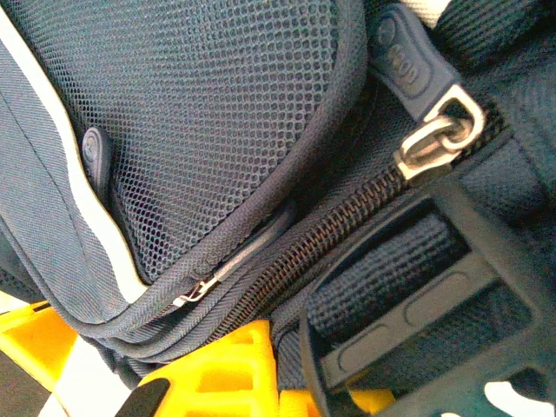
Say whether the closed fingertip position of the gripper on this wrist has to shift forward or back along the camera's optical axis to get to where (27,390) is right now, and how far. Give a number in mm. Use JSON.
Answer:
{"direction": "forward", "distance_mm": 54}

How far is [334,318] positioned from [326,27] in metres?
0.06

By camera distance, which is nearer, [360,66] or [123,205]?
[360,66]

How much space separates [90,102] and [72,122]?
12 millimetres

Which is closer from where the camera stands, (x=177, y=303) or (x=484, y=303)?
(x=484, y=303)

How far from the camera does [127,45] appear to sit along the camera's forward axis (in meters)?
0.10

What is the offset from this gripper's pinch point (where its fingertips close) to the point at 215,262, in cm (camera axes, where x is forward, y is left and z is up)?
(0.1, 1.8, 2.1)

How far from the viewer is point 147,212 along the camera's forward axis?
0.336ft

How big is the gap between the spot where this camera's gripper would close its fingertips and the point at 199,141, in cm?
5.9

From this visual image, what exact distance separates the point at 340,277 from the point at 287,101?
0.04 meters

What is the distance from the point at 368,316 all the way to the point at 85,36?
122mm

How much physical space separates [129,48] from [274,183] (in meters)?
0.07

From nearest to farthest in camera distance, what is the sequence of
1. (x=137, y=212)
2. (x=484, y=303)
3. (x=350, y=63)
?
1. (x=484, y=303)
2. (x=350, y=63)
3. (x=137, y=212)

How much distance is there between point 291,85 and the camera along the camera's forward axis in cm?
7.9

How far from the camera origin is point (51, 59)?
121 millimetres

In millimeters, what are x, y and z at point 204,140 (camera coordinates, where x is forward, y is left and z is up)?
(94, 20, 20)

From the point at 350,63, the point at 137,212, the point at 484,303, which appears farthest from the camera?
the point at 137,212

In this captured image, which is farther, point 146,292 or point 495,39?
point 146,292

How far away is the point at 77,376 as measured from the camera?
295 mm

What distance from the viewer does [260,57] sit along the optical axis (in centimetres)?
8.3

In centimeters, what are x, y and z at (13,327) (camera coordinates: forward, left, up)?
(14.8, 11.6, -5.0)

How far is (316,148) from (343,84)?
0.60 inches

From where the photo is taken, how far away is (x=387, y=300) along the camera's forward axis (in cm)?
6.1

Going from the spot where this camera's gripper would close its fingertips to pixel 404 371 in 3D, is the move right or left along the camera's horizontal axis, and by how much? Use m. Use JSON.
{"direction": "right", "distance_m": 0.020}

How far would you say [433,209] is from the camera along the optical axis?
0.06m

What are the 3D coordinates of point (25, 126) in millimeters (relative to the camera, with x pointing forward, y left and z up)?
(133, 99, 34)

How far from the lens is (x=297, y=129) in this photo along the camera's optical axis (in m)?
0.08
